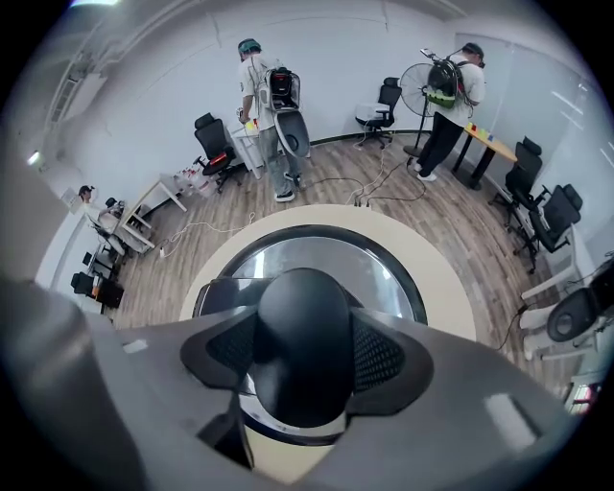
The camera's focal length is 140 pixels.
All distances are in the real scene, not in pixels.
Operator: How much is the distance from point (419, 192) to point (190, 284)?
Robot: around 3.02 metres
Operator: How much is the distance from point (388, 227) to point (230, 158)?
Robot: around 2.52 metres
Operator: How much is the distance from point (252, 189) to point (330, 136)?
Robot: around 1.81 metres
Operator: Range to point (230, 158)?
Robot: around 2.03 metres
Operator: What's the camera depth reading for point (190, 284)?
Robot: around 1.42 metres
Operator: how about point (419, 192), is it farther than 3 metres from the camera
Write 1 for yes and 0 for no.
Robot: 0
